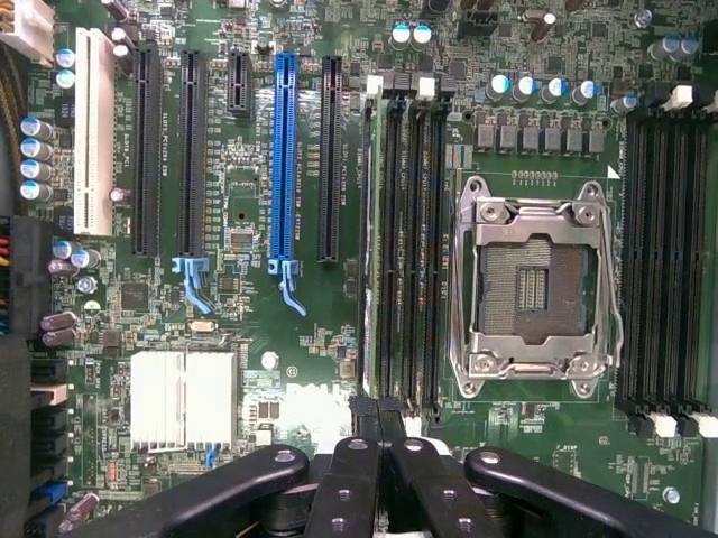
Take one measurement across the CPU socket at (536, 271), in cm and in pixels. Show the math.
Actual size ≈ 8.4 cm
Endpoints: (536, 378), (537, 198)
Apparent size = √((537 − 536)² + (378 − 198)²) = 180 px
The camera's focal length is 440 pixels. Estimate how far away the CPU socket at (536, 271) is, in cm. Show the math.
Depth = focal length × actual size ÷ apparent size = 440 × 8.4 ÷ 180 = 20.5 cm
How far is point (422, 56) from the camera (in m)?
0.202
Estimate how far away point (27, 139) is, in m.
0.187
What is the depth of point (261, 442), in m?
0.203
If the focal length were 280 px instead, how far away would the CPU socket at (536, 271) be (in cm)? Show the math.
Depth = focal length × actual size ÷ apparent size = 280 × 8.4 ÷ 180 = 13.1 cm
